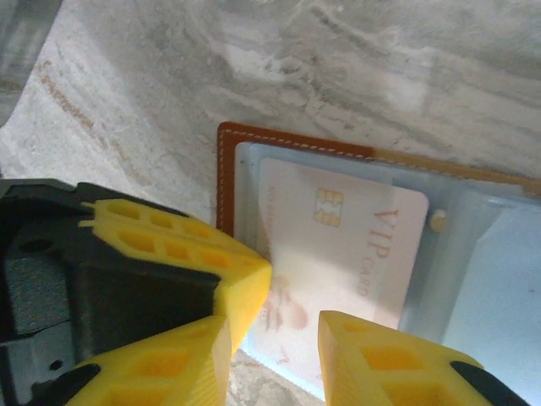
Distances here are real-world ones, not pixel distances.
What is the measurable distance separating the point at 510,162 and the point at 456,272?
0.030 meters

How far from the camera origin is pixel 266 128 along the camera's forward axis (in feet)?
0.385

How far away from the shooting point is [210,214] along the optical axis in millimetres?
148

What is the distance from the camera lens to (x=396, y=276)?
0.320 ft

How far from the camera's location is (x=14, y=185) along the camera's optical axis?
0.300ft

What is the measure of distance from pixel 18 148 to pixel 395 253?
299mm

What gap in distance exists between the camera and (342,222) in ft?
0.339

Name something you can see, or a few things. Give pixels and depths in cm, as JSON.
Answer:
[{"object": "pale credit card", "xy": [355, 224], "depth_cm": 10.1}]

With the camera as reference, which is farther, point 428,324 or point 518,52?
point 428,324

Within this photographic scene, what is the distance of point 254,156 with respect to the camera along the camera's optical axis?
0.119 metres

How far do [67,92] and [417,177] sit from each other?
0.199m

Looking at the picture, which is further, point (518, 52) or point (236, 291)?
point (236, 291)

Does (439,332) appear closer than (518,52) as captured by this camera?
No

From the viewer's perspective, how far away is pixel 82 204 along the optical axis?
0.313ft

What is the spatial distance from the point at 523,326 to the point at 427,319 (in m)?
0.023

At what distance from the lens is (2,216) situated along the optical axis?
0.084 meters

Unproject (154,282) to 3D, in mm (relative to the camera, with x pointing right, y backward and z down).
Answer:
(-28, -79, 19)

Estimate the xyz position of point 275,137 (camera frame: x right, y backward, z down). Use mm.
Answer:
(1, -115, -23)
